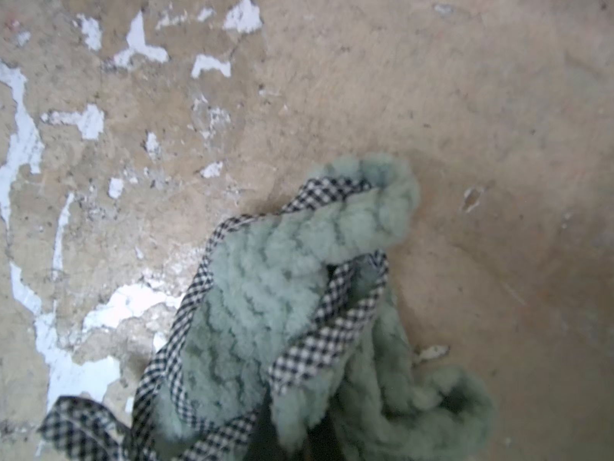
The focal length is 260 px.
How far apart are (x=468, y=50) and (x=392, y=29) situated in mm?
31

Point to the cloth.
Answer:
[273,315]

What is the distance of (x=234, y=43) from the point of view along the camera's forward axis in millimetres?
102

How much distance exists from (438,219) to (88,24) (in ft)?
0.52

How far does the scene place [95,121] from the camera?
3.91 inches

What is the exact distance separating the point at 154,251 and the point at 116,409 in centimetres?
6.0

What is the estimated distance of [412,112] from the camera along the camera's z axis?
10.4 cm

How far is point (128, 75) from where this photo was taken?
100 millimetres

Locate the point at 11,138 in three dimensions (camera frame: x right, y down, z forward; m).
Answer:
(-0.122, -0.035, 0.098)

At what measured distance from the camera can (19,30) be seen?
0.325 feet

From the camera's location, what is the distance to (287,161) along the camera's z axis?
102 mm

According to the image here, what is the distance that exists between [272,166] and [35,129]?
0.10 m

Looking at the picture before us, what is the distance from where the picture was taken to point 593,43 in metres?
0.11

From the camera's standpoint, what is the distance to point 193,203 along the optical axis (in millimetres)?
100

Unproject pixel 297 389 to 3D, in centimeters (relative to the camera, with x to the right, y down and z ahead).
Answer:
(-0.3, 3.6, 6.2)
